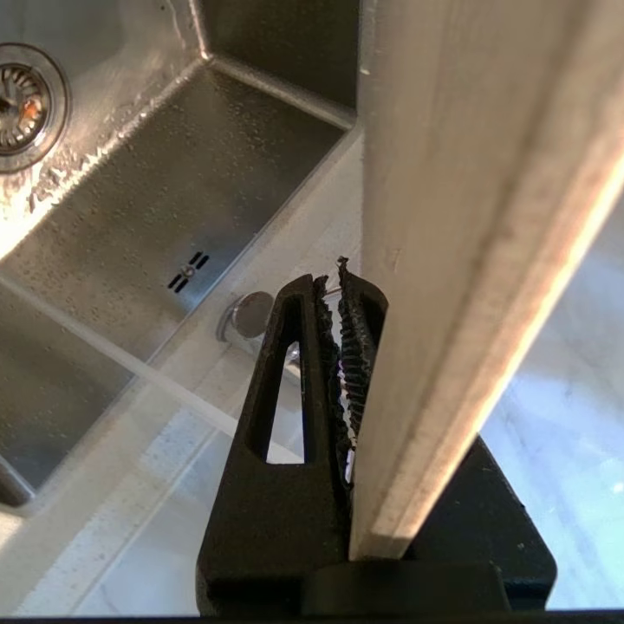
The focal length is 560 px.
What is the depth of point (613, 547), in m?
0.507
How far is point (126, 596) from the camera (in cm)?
51.8
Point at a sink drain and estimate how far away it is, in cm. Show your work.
Location: (9, 107)
Opposite edges: (7, 44), (7, 172)
Size in pixels = 172 - 44 = 128 px
Actual size ≈ 11.4 cm
Distance = focal length × actual size / size in pixels = 560 × 11.4 / 128 = 49.9 cm
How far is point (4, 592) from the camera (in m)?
0.476
